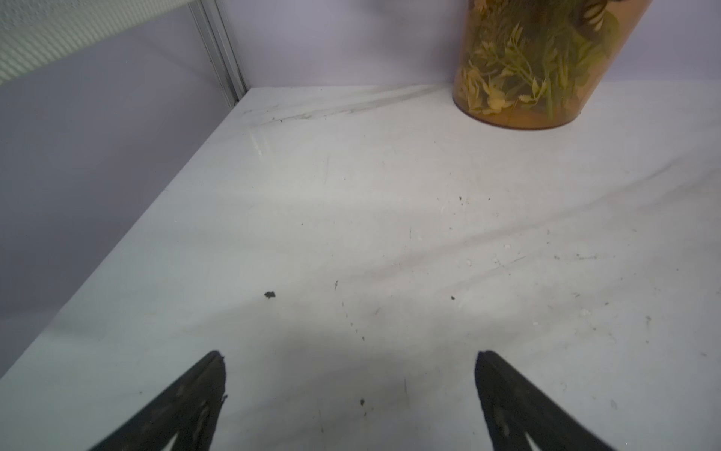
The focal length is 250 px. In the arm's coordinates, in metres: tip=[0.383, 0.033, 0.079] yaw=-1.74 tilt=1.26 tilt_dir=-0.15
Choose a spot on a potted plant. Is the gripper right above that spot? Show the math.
Potted plant: at (527, 79)
Where the gripper would land: (363, 405)
Offset right in the image ≈ 0.172 m
Offset up in the image ≈ 0.234 m
Image right, in the arm's axes = (cos(yaw), sin(yaw)) = (cos(-1.74), sin(-1.74)) = (-0.168, -0.986)
Image up, in the arm's axes = (-sin(yaw), cos(yaw)) = (0.986, -0.168)
Move = offset right × image right + offset up × image up = 0.172 × (-0.168, -0.986) + 0.234 × (0.986, -0.168) = (0.202, -0.209) m
Goal = tip + move = (0.383, 0.033) + (0.202, -0.209) = (0.585, -0.176) m
Length of the move = √(0.202² + (-0.209)²) = 0.291 m
Lined up (within 0.02 m)? 0.291 ≥ 0.02, so no
